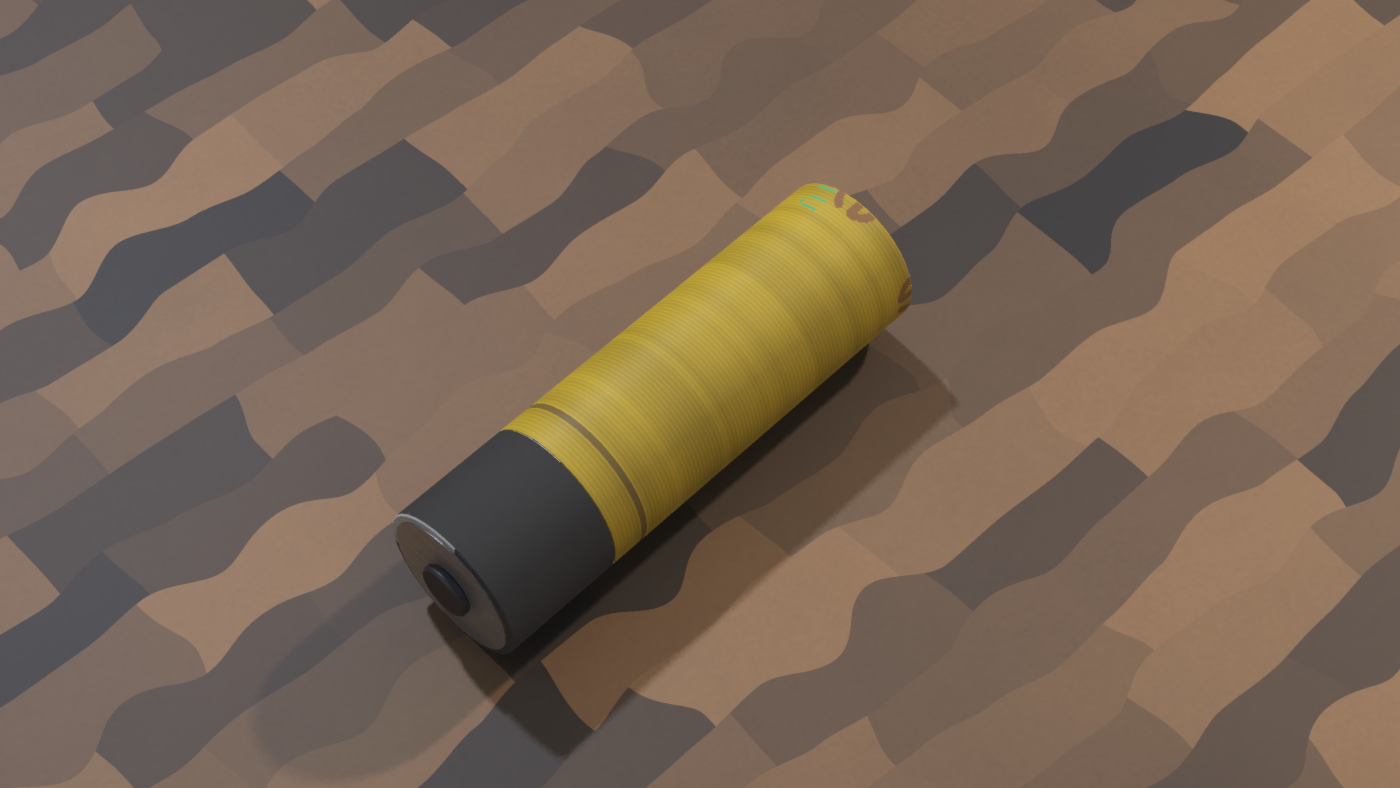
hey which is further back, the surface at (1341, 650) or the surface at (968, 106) surface at (968, 106)
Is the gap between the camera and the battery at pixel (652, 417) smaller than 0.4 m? yes
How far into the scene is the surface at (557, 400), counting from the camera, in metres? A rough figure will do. 0.29
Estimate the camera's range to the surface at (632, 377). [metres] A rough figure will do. 0.29
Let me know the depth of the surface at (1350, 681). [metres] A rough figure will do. 0.29
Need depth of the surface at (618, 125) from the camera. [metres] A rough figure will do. 0.34
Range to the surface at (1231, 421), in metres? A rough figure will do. 0.31
